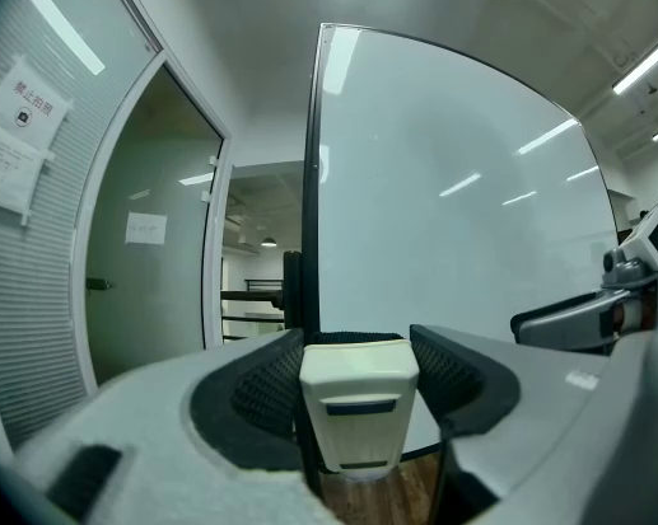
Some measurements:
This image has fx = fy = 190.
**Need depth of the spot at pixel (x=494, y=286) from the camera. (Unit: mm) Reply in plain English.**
In this image, the depth of the spot at pixel (x=494, y=286) is roughly 237 mm.

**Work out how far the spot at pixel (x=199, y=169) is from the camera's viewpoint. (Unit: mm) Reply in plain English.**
The range from the camera to the spot at pixel (x=199, y=169) is 1264 mm.

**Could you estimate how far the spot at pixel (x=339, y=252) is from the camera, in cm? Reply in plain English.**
The camera sees the spot at pixel (x=339, y=252) at a depth of 23.7 cm.

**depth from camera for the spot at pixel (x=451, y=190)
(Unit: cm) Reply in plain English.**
From the viewpoint of this photo, the spot at pixel (x=451, y=190) is 24.4 cm away.

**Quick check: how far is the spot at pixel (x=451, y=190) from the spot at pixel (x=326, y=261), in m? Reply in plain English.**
The straight-line distance between the spot at pixel (x=451, y=190) and the spot at pixel (x=326, y=261) is 0.217 m.

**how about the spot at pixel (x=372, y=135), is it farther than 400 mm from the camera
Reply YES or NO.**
NO

